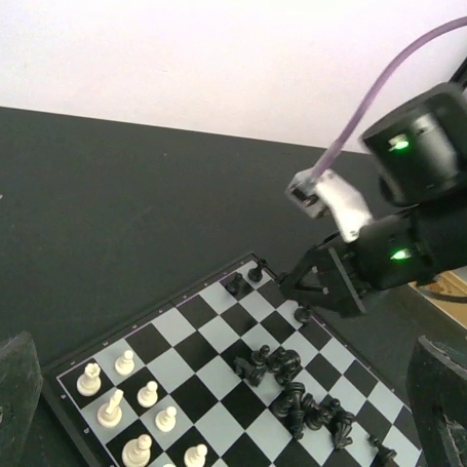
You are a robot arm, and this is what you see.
- Distance the end effector must still advance to draw level with the black pawn at (256, 274), in millimeters? Answer in a sentence.
- The forward distance from the fingertips along the tool axis to the black pawn at (256, 274) is 321 millimeters.
- How far in front of the tool tip does the board at (185, 344) sit along the gripper's axis, ignoring sideways offset, in millimeters? Answer in a sentence.
- The along-axis distance from the fingertips to the board at (185, 344) works out to 217 millimeters.
- Where is the board at (185, 344) left-right relative to the gripper fingers, and how far, in millimeters? Answer in a sentence.
- The off-center distance of the board at (185, 344) from the gripper centerline is 38 millimeters left.
- Before grasping the black pawn at (256, 274), does the gripper need to go left?
- No
